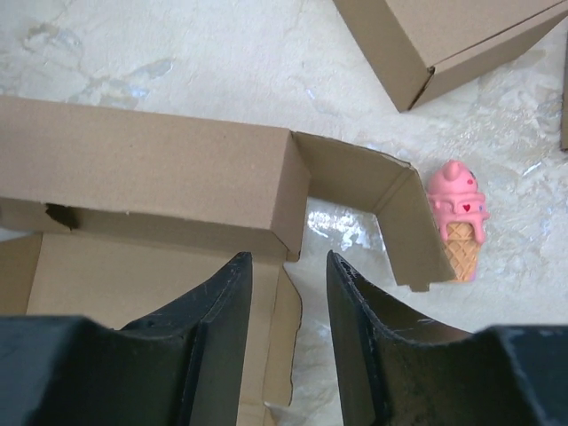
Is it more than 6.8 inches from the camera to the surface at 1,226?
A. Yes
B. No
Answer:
A
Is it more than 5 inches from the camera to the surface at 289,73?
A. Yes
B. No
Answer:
A
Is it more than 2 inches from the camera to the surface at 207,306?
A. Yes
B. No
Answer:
A
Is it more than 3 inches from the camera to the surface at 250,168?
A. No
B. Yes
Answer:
B
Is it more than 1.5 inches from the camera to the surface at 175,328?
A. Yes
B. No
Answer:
A
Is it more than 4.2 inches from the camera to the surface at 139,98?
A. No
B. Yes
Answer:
B
